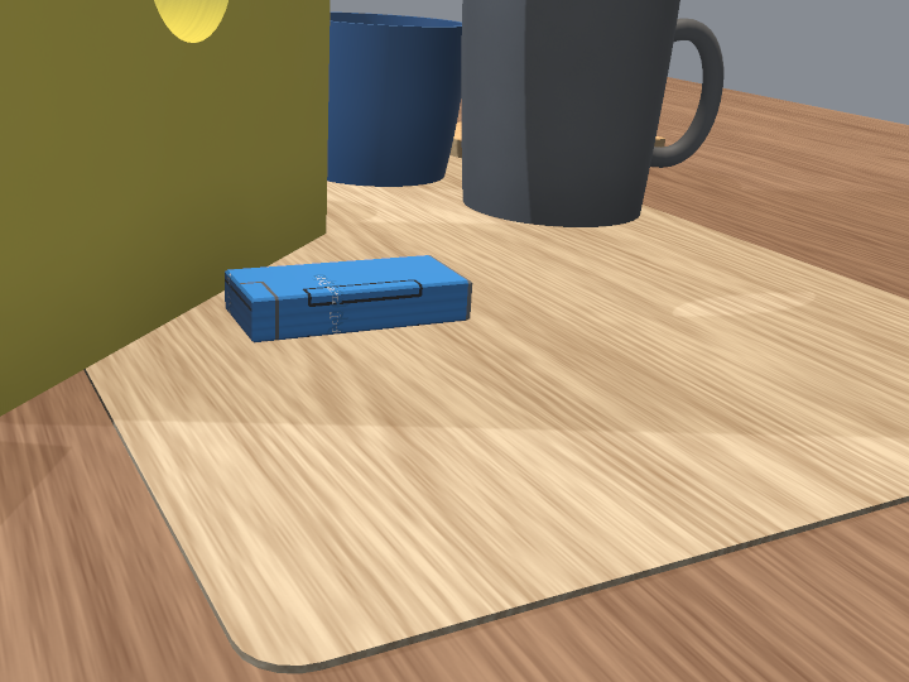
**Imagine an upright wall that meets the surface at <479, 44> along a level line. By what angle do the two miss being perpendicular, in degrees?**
87

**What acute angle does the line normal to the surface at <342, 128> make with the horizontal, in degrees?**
8

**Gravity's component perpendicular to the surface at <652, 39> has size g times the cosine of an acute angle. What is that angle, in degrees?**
87

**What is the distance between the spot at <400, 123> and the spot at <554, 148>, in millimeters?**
92

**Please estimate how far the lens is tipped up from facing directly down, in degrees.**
70

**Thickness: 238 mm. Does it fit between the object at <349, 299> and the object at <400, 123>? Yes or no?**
No

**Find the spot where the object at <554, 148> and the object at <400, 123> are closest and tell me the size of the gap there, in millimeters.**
12

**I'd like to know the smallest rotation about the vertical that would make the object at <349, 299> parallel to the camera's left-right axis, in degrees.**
26

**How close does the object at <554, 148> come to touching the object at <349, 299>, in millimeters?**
114

